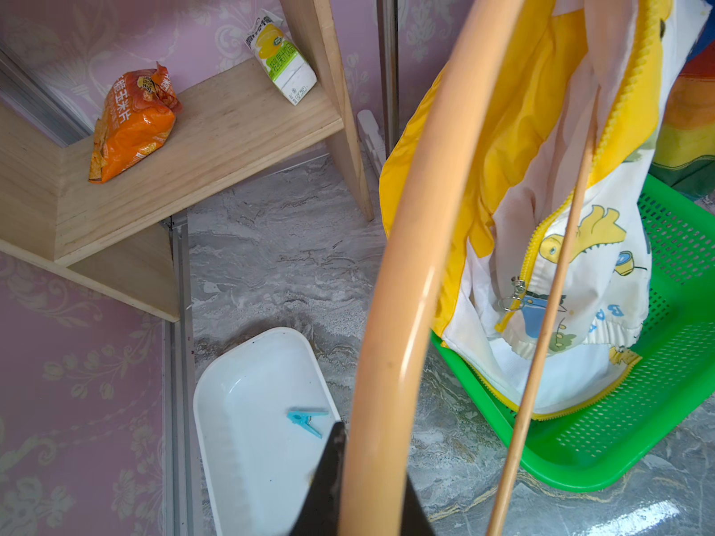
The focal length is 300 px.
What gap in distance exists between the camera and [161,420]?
49.7 cm

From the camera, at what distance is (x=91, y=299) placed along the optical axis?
1.447 feet

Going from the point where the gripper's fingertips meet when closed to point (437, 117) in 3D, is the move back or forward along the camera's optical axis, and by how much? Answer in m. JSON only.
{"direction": "back", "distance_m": 0.044}

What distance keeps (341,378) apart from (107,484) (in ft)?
1.017

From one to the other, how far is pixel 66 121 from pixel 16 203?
193 millimetres

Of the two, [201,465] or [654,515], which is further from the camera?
[201,465]

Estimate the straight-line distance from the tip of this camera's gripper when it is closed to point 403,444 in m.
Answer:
0.055

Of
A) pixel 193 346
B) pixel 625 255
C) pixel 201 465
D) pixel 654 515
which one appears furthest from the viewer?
pixel 193 346

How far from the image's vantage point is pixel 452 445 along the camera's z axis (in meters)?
0.390

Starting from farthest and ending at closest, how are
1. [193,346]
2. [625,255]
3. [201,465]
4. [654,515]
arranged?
[193,346]
[201,465]
[654,515]
[625,255]

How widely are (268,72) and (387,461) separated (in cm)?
41.2

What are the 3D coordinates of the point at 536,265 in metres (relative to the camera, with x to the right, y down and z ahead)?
(0.132, -0.002, 0.219)

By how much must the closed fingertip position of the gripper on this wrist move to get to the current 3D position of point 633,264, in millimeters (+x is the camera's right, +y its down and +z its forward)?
(230, -52, 153)

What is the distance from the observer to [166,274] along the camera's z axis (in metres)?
0.558

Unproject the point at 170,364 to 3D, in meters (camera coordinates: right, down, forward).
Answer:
(-0.322, 0.156, 0.524)

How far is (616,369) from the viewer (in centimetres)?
35.5

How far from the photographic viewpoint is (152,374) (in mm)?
511

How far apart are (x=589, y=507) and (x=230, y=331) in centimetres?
52.6

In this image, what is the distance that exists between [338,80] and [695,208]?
0.471 m

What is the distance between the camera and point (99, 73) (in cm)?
45.0

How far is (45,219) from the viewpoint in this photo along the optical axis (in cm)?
36.6

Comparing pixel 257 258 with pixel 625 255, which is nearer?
pixel 625 255

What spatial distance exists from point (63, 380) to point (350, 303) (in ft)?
1.222

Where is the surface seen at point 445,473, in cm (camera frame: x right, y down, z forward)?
(11.0, 24.1, 37.9)

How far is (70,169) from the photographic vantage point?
16.49 inches

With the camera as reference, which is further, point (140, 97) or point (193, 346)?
point (193, 346)

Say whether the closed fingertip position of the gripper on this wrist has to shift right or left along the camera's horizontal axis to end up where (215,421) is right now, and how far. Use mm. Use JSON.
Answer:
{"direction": "left", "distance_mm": 191}
